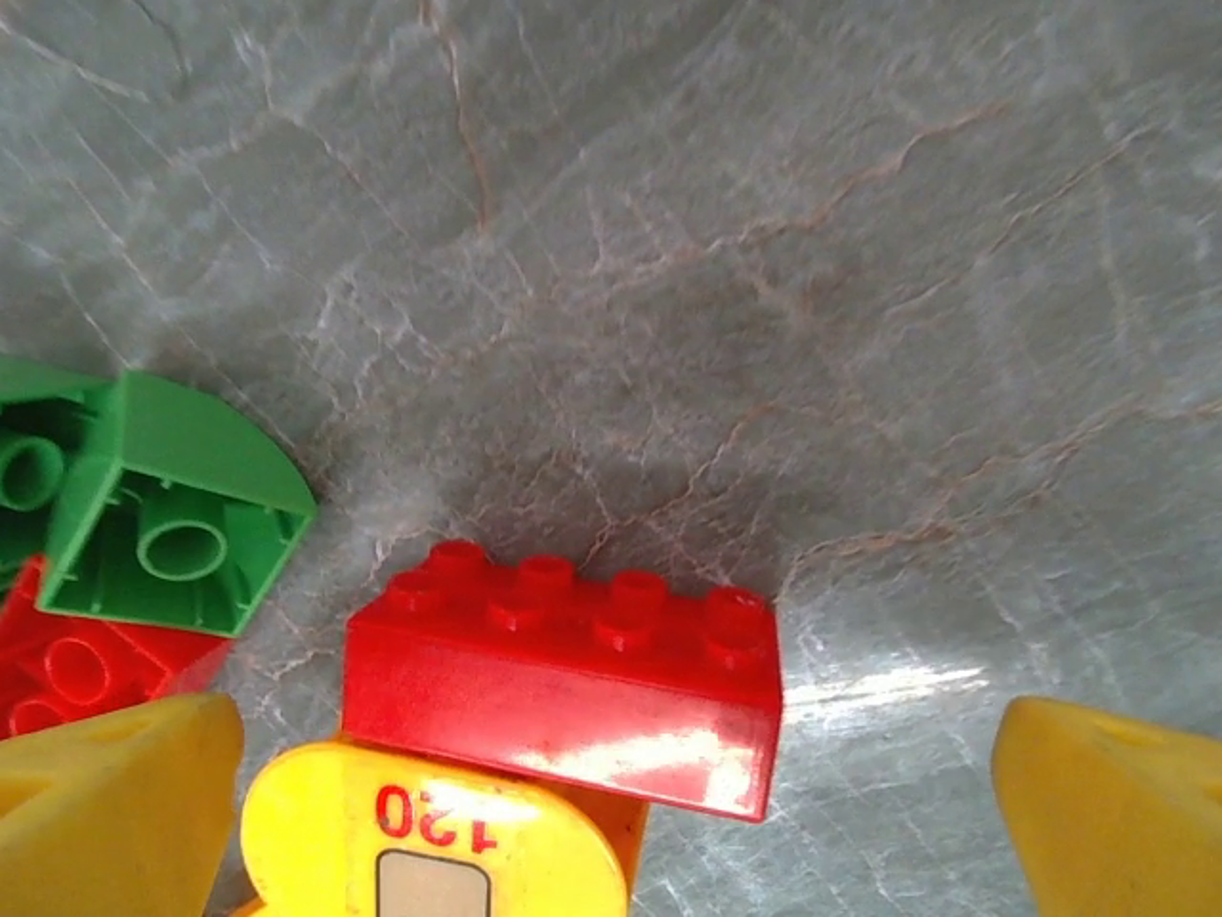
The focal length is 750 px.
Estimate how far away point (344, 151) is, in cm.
12.7
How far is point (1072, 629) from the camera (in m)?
0.12
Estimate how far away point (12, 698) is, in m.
0.14
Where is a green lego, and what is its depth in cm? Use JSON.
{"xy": [180, 516], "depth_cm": 12.0}
